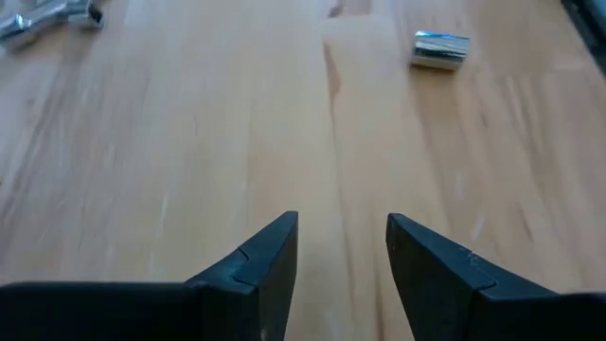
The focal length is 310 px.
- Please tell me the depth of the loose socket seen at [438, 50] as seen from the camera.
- 0.17 m
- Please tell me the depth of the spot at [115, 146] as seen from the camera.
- 0.16 m
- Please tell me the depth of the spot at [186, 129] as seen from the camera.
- 0.17 m
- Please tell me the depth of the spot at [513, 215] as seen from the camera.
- 0.13 m
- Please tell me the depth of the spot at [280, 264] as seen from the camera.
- 0.08 m
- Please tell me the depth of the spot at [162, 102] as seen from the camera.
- 0.17 m
